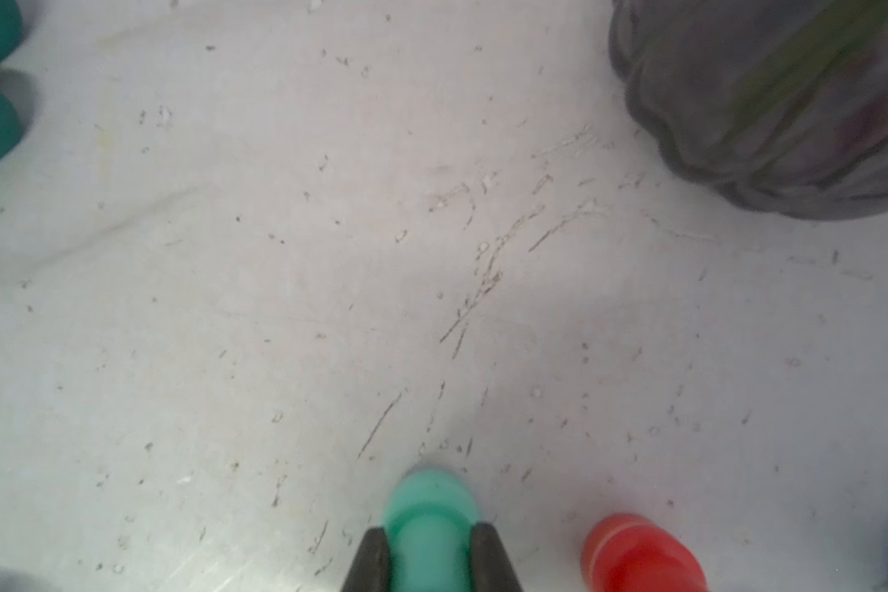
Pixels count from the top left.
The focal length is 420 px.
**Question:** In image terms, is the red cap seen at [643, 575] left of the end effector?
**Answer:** no

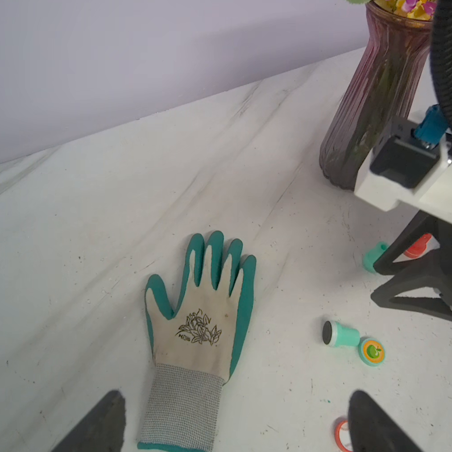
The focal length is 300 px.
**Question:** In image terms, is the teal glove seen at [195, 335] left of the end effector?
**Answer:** yes

